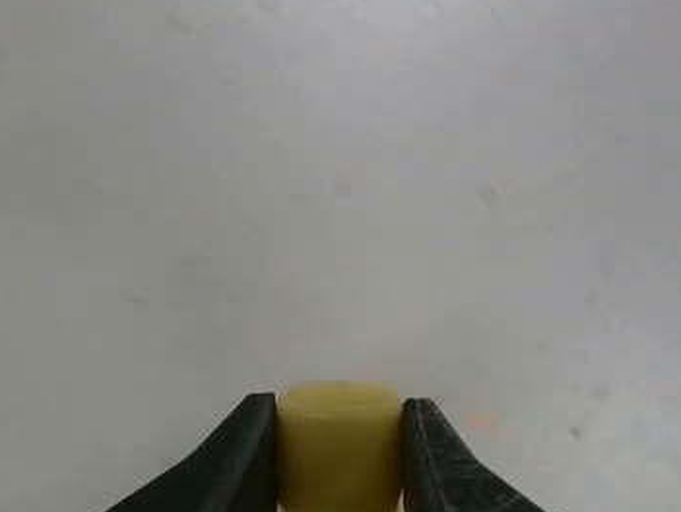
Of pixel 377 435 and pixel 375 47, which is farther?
pixel 375 47

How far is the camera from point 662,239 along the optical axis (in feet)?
0.593

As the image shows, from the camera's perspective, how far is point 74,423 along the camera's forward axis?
0.634ft

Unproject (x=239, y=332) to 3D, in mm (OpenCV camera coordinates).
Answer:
(-25, 19, 189)

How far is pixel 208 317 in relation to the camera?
0.619 ft

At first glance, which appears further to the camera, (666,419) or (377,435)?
(666,419)

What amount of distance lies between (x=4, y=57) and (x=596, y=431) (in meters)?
0.169

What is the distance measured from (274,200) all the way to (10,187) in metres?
0.064

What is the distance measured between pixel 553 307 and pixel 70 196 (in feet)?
0.395

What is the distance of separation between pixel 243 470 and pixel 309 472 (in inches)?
1.12

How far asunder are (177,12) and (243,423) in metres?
0.104

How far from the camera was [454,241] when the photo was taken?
184 mm

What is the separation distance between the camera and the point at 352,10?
0.180m

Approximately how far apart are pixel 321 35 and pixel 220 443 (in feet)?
0.343

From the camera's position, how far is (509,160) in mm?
181

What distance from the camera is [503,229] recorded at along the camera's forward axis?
18.3 centimetres

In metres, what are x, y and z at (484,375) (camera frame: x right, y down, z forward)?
(0.036, 0.030, 0.186)

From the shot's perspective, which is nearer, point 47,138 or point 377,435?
point 377,435

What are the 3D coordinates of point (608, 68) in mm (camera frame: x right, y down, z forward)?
(62, -43, 178)

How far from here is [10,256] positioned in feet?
0.624

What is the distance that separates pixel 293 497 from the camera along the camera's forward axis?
130 mm
